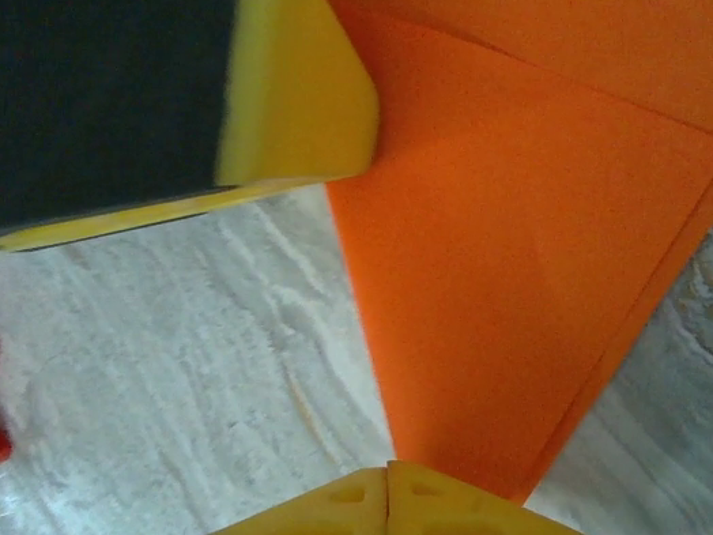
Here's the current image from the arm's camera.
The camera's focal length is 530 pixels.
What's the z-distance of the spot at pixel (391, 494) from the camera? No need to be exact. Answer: around 8 centimetres
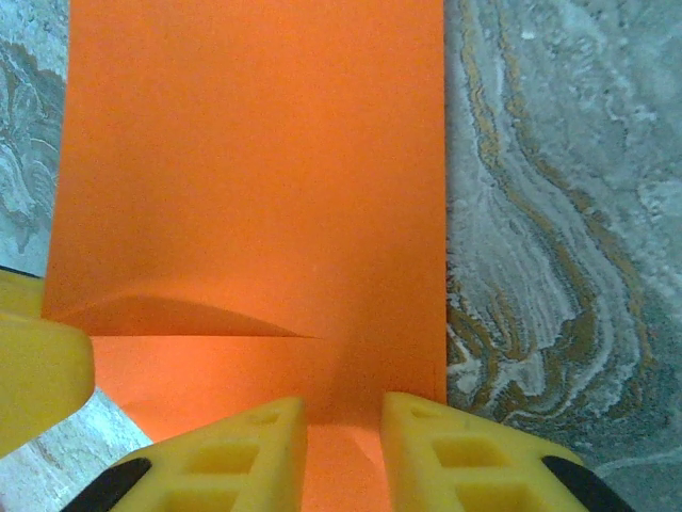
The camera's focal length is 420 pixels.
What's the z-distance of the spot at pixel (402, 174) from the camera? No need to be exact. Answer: around 8 centimetres
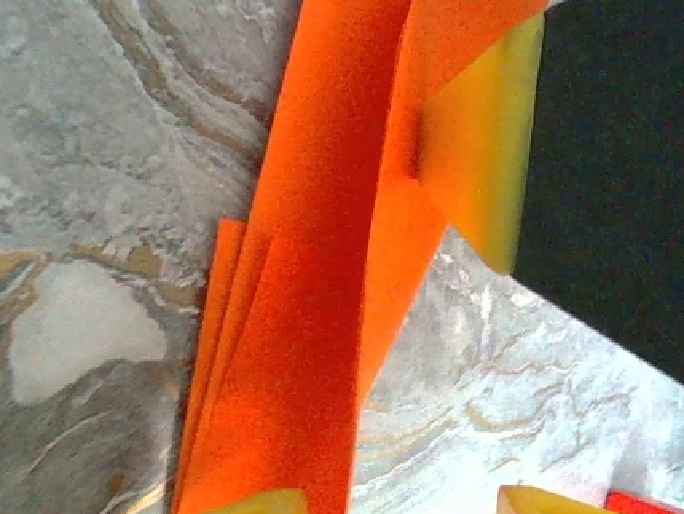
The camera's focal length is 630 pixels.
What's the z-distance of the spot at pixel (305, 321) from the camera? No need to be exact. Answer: around 11 centimetres
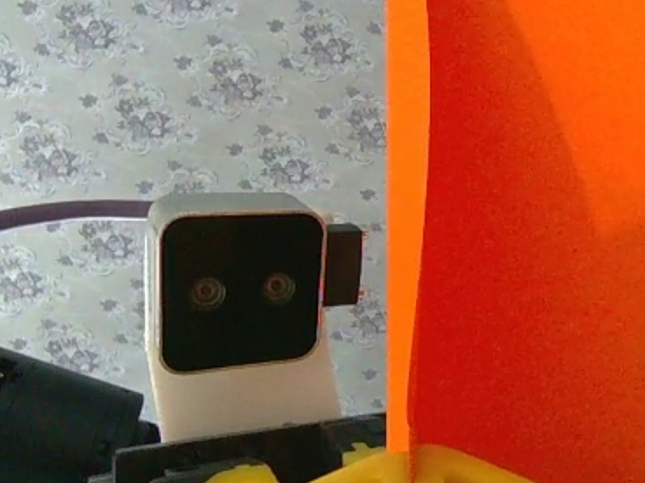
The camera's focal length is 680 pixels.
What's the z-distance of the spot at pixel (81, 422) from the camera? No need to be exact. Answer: around 24 centimetres
